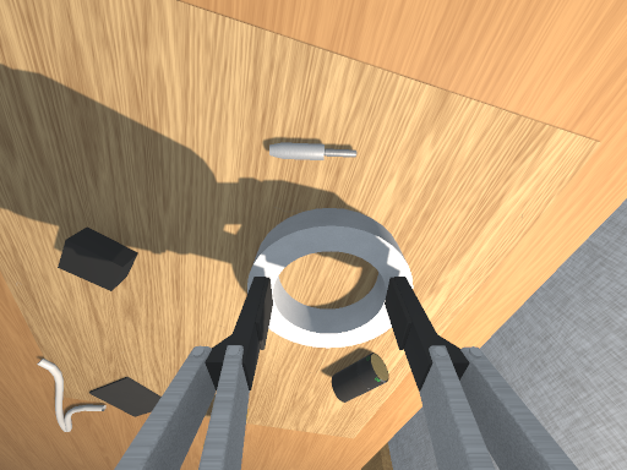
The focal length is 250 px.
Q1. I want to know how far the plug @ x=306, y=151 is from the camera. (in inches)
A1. 5.2 inches

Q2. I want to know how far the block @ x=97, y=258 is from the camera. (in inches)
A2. 6.4 inches

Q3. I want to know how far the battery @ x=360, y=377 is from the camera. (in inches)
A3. 8.7 inches

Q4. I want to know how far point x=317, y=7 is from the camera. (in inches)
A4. 4.3 inches

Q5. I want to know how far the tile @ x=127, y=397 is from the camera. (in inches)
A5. 11.2 inches

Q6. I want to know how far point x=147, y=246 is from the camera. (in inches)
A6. 7.0 inches

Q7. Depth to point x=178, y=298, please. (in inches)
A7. 8.0 inches

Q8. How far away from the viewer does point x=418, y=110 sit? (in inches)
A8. 5.1 inches

